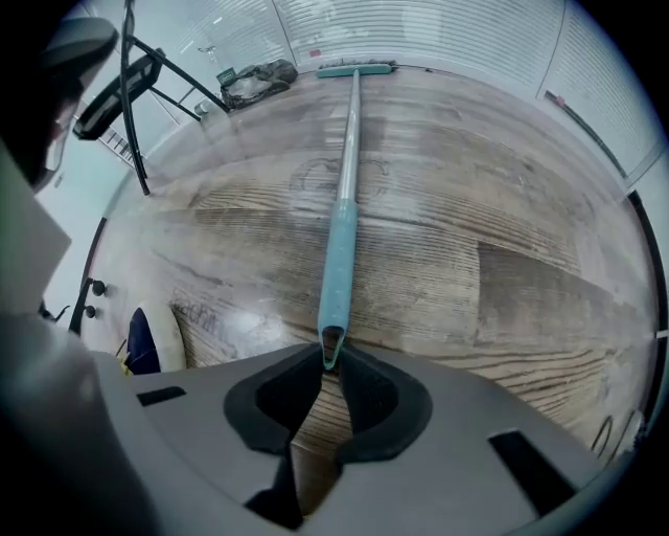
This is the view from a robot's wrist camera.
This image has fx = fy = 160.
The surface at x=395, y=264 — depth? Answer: About 11.5 centimeters
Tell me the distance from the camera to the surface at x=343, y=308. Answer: About 10.8 centimeters
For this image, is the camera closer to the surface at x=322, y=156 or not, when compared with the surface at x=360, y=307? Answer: No
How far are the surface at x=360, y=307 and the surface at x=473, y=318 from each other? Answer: About 8.6 centimeters
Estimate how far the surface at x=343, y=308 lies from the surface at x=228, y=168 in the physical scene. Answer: About 29.7 centimeters
